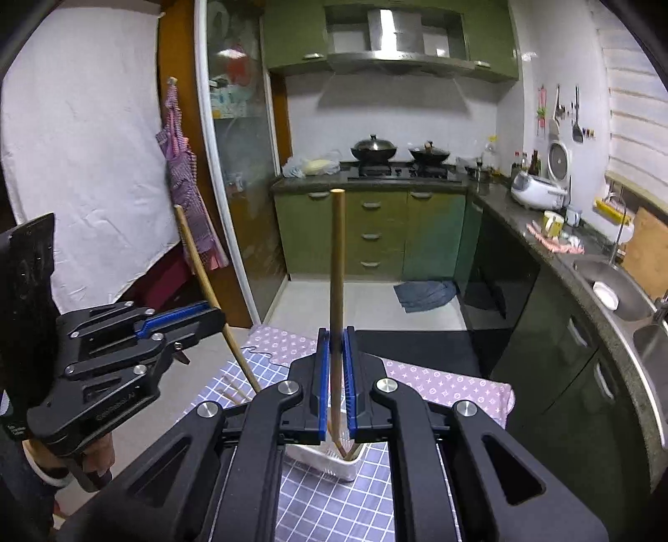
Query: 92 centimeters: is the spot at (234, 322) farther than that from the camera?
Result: Yes.
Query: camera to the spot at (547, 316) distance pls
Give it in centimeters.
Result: 64.3 centimeters.
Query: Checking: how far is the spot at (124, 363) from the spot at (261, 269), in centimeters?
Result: 154.0 centimeters or so.
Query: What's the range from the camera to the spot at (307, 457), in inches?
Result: Estimated at 10.9 inches.
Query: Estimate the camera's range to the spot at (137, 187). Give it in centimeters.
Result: The spot at (137, 187) sits about 85.9 centimeters away.
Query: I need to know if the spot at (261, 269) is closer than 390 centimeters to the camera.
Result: Yes.
